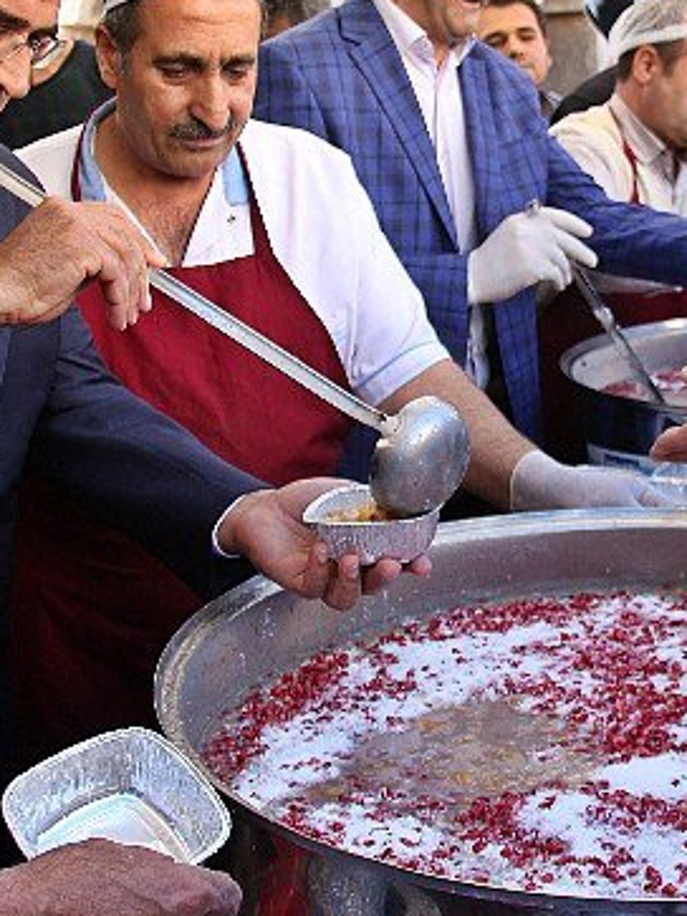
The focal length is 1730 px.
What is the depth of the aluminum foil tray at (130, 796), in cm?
137.7
